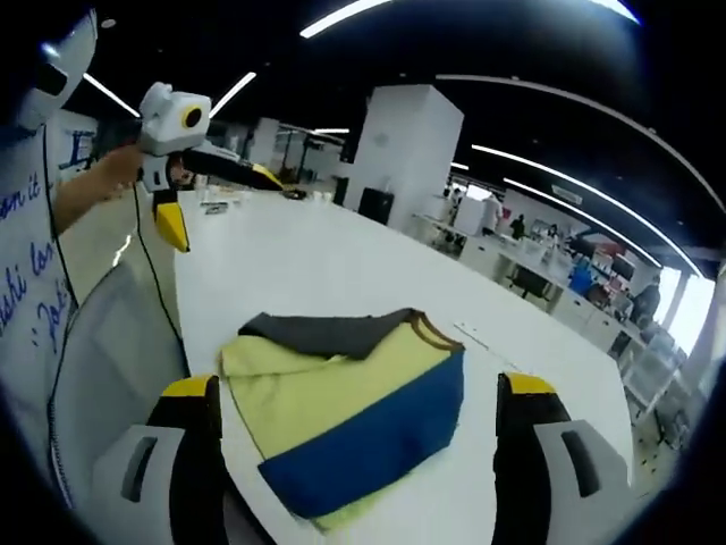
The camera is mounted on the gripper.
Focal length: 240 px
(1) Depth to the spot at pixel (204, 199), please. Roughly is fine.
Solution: Along the camera's viewing axis, the spot at pixel (204, 199) is 1086 mm out.
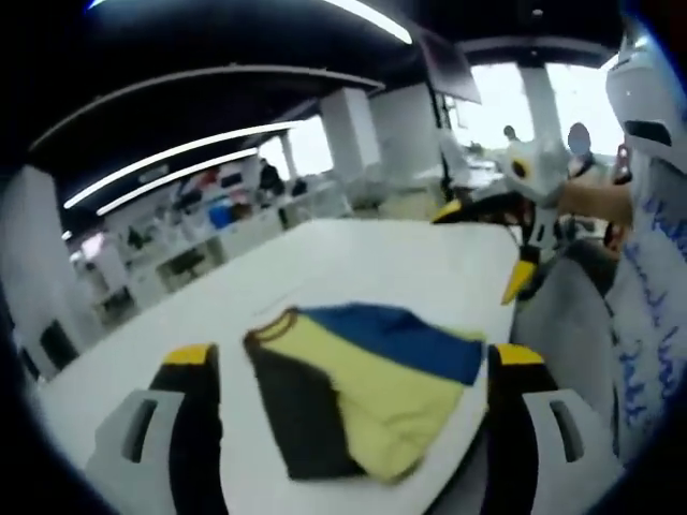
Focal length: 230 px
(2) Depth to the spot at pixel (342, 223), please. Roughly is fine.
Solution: Along the camera's viewing axis, the spot at pixel (342, 223) is 1195 mm out.
